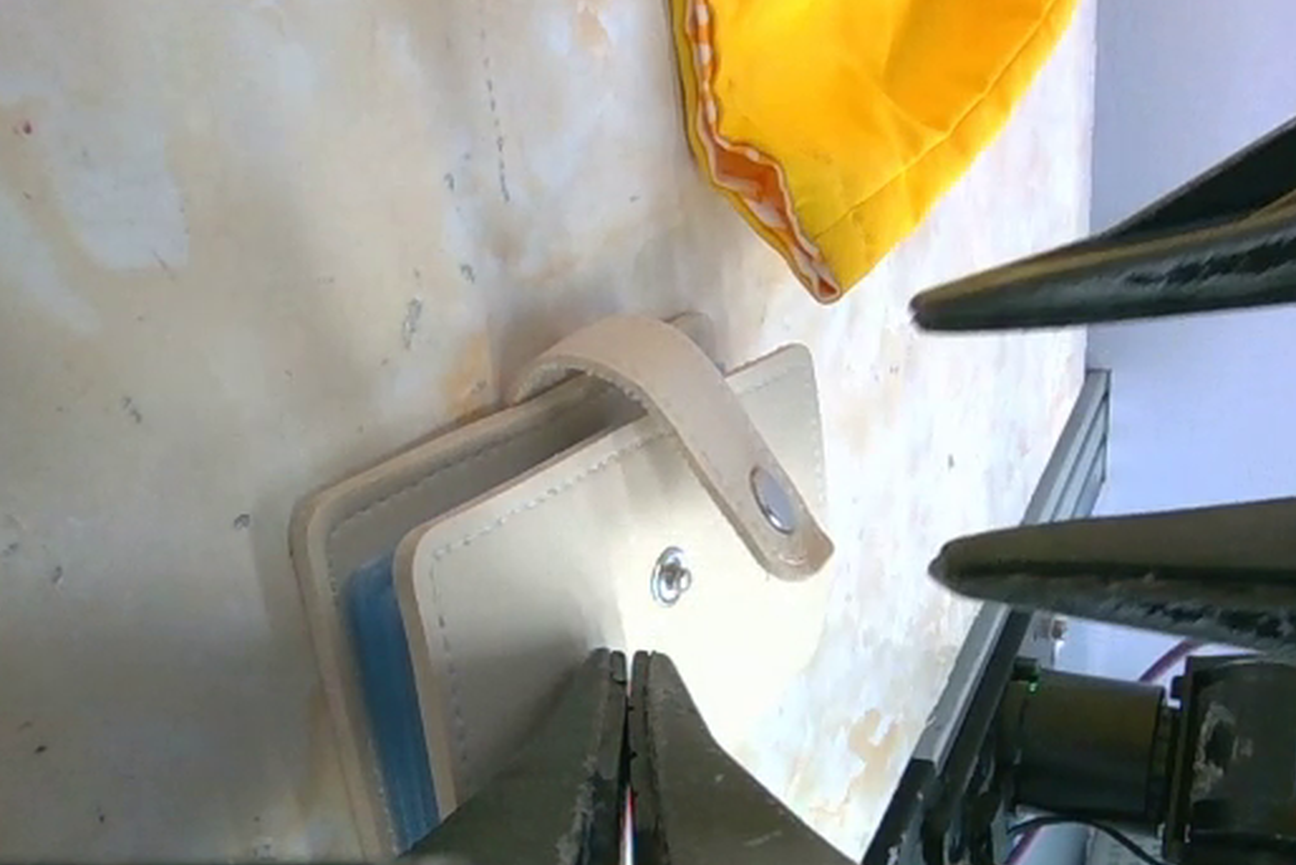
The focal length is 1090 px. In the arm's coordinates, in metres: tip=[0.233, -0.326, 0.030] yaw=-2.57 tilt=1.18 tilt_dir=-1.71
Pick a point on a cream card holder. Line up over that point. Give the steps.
Cream card holder: at (603, 520)
Where the gripper would land: (501, 658)
Offset right in the image ≈ -0.002 m
Offset up in the image ≈ 0.021 m
Image right, in the arm's axes = (cos(yaw), sin(yaw)) = (cos(-2.57), sin(-2.57)) = (-0.841, -0.541)
Image up, in the arm's axes = (-sin(yaw), cos(yaw)) = (0.541, -0.841)
Move = offset right × image right + offset up × image up = -0.002 × (-0.841, -0.541) + 0.021 × (0.541, -0.841) = (0.013, -0.017) m
Target = tip + move = (0.233, -0.326) + (0.013, -0.017) = (0.246, -0.343) m
Length of the move = √(0.013² + (-0.017)²) = 0.021 m
Lined up already (within 0.02 m)? 0.021 ≥ 0.02, so no
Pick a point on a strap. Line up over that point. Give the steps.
Strap: at (634, 351)
Where the gripper would land: (501, 658)
Offset right in the image ≈ 0.002 m
Offset up in the image ≈ 0.044 m
Image right, in the arm's axes = (cos(yaw), sin(yaw)) = (cos(-2.57), sin(-2.57)) = (-0.841, -0.541)
Image up, in the arm's axes = (-sin(yaw), cos(yaw)) = (0.541, -0.841)
Move = offset right × image right + offset up × image up = 0.002 × (-0.841, -0.541) + 0.044 × (0.541, -0.841) = (0.022, -0.038) m
Target = tip + move = (0.233, -0.326) + (0.022, -0.038) = (0.255, -0.364) m
Length of the move = √(0.022² + (-0.038)²) = 0.044 m
Lined up already (within 0.02 m)? 0.044 ≥ 0.02, so no
